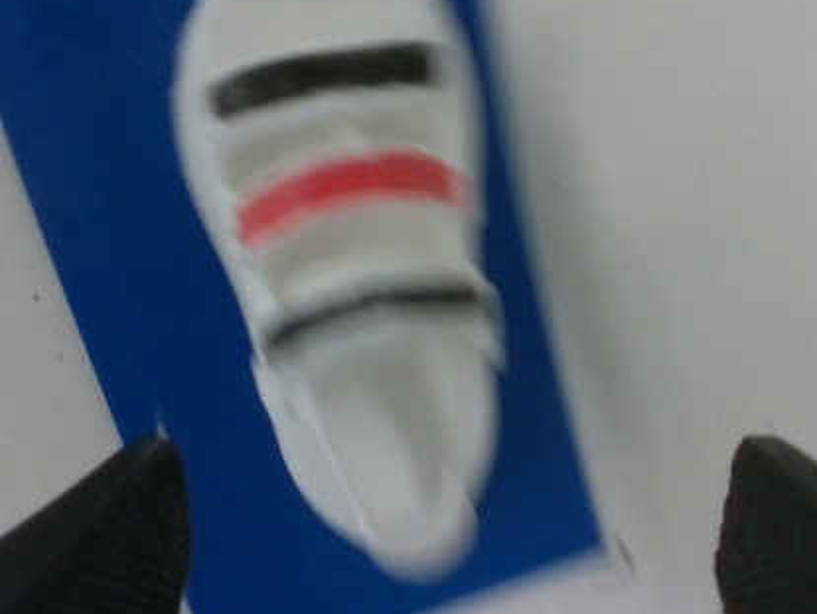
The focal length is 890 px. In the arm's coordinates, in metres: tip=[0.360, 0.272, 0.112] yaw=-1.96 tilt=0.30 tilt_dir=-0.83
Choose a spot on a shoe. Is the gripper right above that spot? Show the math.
Shoe: pixel (342, 283)
Going straight down, the gripper lands at: (407, 399)
Gap right in the picture: about -0.014 m
Gap up in the picture: about 0.023 m
Picture right, in the arm's axes = (cos(yaw), sin(yaw)) = (cos(-1.96), sin(-1.96)) = (-0.379, -0.925)
Picture up, in the arm's axes = (-sin(yaw), cos(yaw)) = (0.925, -0.379)
Move = gap right * picture right + gap up * picture up = -0.014 * (-0.379, -0.925) + 0.023 * (0.925, -0.379) = (0.027, 0.004) m
New position = tip + move = (0.360, 0.272) + (0.027, 0.004) = (0.387, 0.276) m
Length of the move = sqrt(0.027^2 + 0.004^2) = 0.027 m
Lined up (within 0.02 m)? 0.027 >= 0.02, so no
